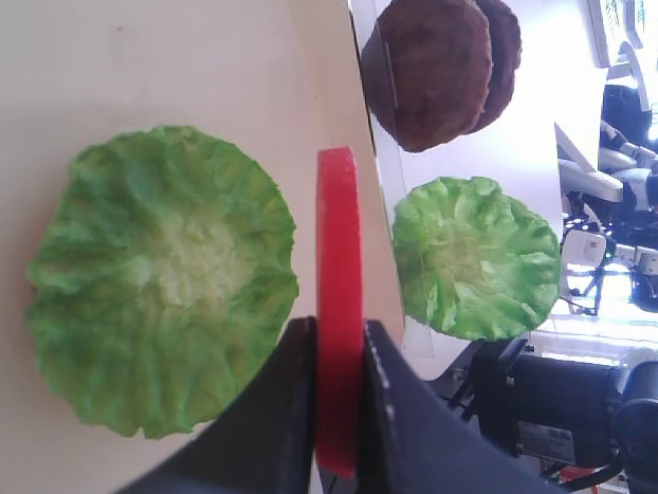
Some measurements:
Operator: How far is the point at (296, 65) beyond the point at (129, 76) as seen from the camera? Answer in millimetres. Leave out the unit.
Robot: 78
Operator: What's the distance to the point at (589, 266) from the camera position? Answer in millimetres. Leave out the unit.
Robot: 1243
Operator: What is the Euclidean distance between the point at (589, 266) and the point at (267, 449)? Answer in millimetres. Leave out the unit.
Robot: 1331
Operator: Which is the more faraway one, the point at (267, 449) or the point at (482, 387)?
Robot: point at (482, 387)
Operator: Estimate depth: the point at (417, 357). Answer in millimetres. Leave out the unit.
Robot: 400
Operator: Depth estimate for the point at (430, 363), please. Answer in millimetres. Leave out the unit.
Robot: 413
